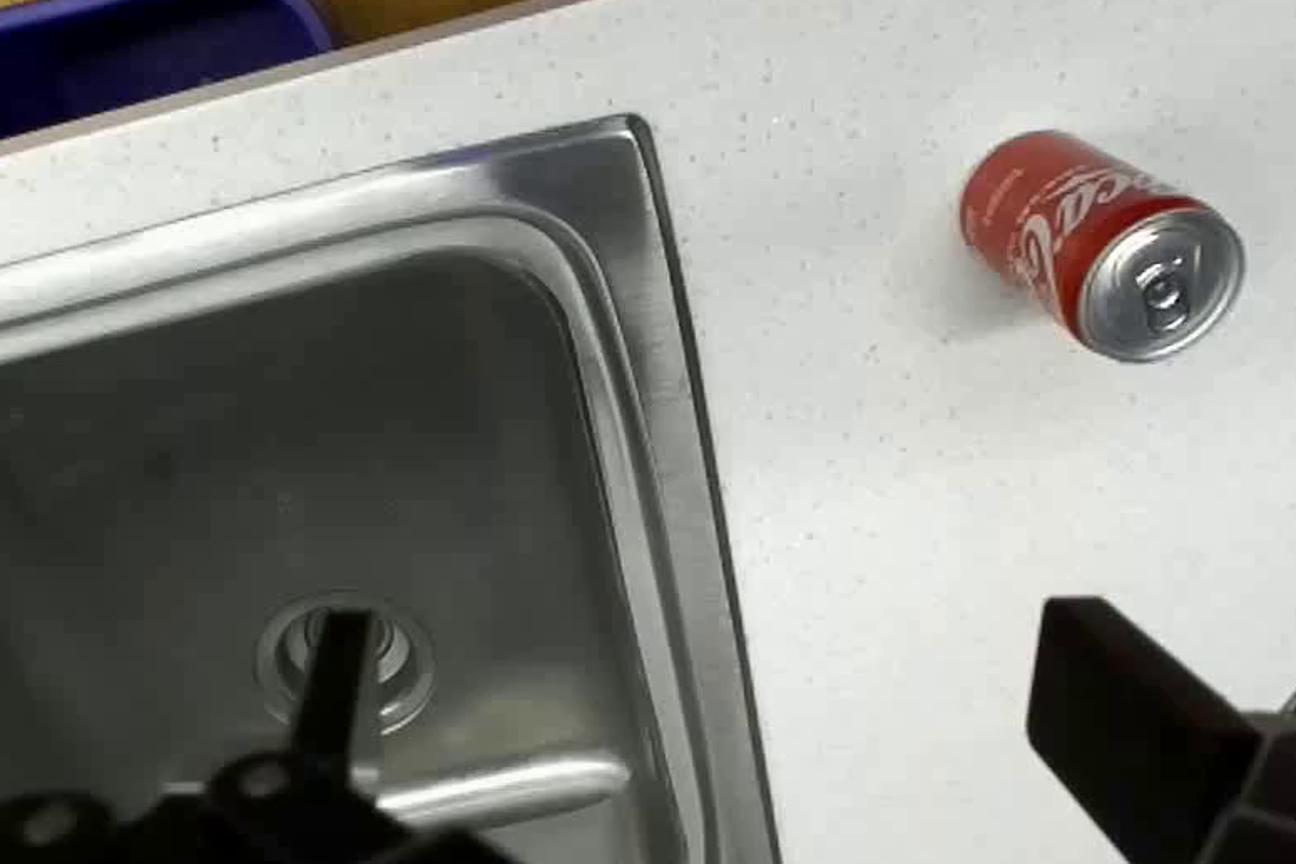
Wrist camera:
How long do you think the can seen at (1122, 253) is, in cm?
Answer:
11.0 cm
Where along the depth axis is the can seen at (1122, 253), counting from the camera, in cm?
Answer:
40.6 cm
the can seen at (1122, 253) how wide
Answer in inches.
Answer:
2.4 in
